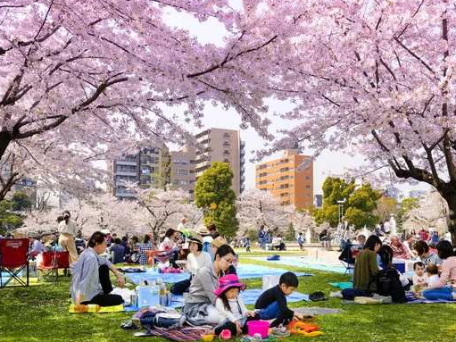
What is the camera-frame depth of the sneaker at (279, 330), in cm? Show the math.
Edges: (269, 331), (290, 332)
Actual size across the view ≈ 22.3 cm
Apparent size = sqrt((290 - 269)^2 + (332 - 331)^2) = 21 px
Focal length ≈ 490 px
Distance = focal length * actual size / apparent size = 490 * 22.3 / 21 = 520.3 cm
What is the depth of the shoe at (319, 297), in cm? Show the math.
Edges: (308, 297), (325, 295)
Actual size across the view ≈ 25.9 cm
Apparent size = sqrt((325 - 308)^2 + (297 - 295)^2) = 17 px
Distance = focal length * actual size / apparent size = 490 * 25.9 / 17 = 746.5 cm
